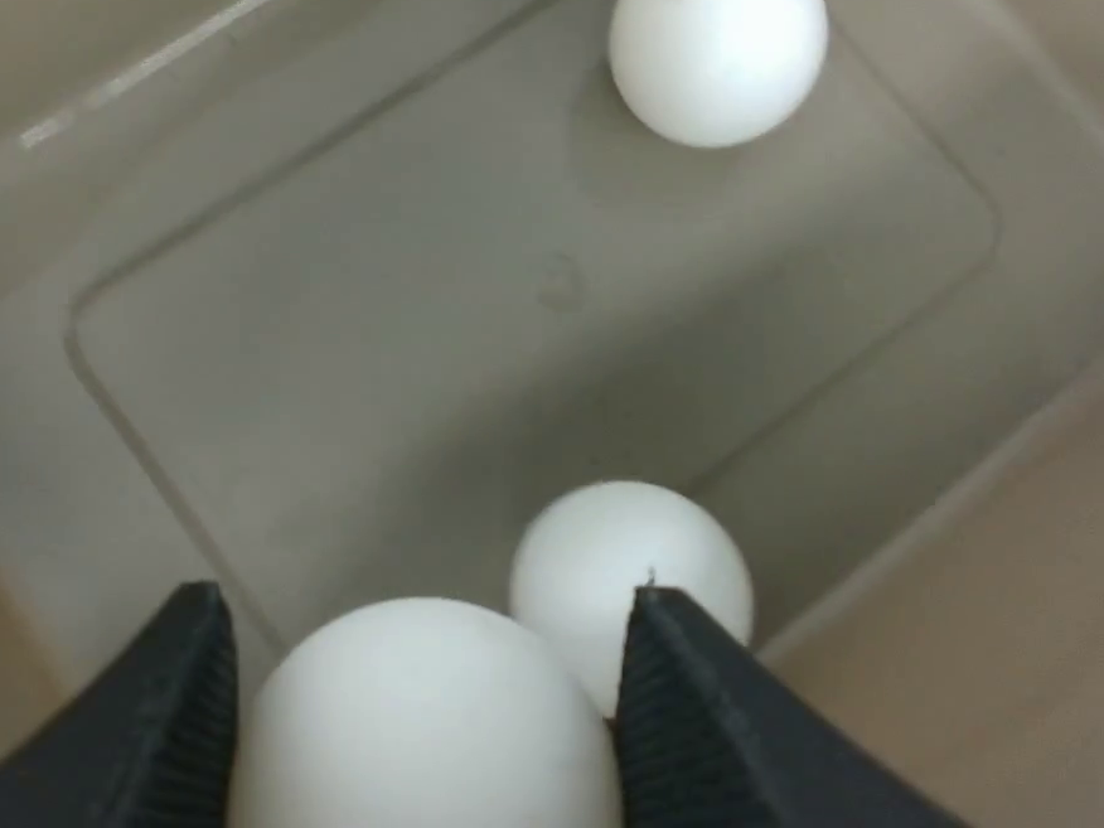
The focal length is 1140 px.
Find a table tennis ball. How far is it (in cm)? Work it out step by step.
Location: (717, 35)
Endpoints: (610, 37), (827, 37)
Span in pixels = 827 - 610 = 217 px
Actual span ~ 4.1 cm
Depth = focal length * actual span / span in pixels = 1140 * 4.1 / 217 = 21.5 cm
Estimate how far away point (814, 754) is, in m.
0.083
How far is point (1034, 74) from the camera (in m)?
0.259
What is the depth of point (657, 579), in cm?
18.8
